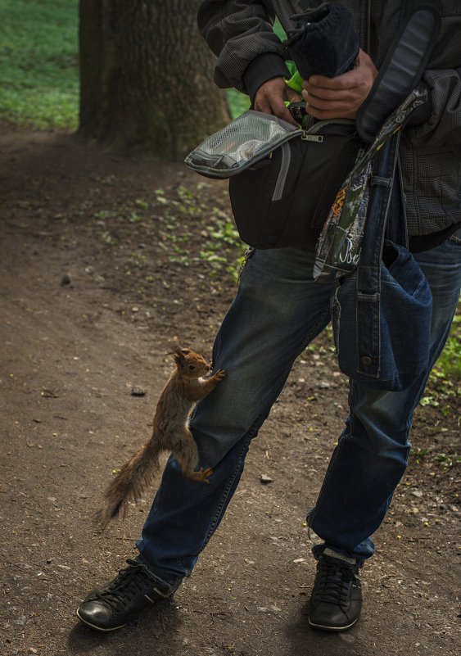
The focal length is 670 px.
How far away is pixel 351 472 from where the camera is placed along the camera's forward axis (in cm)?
254

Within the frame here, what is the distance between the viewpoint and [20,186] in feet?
22.4

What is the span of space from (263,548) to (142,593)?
2.33ft

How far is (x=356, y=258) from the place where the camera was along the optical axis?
2.00 metres

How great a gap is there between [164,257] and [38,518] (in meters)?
3.28

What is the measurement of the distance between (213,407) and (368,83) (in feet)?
3.93

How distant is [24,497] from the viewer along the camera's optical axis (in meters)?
3.04

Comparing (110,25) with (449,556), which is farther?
(110,25)

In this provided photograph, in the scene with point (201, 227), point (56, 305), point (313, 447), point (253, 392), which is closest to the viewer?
point (253, 392)

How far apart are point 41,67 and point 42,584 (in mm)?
13058

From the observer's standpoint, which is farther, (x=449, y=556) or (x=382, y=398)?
(x=449, y=556)

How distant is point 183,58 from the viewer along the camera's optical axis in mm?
6883

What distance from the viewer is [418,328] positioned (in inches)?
80.0

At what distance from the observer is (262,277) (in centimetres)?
234

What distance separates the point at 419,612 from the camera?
2725 mm

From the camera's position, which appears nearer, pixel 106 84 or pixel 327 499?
pixel 327 499

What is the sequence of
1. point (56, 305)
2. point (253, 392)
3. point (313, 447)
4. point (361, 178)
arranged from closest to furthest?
point (361, 178), point (253, 392), point (313, 447), point (56, 305)

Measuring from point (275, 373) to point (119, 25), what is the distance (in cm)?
569

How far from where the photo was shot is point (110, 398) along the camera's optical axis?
13.2 feet

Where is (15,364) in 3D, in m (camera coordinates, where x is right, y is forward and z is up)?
(-1.34, 4.14, -0.22)

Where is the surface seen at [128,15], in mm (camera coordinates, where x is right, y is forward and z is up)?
(-1047, 6809, 3190)

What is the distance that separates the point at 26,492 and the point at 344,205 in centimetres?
202

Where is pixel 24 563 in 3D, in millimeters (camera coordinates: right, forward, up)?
(-820, 2645, -937)
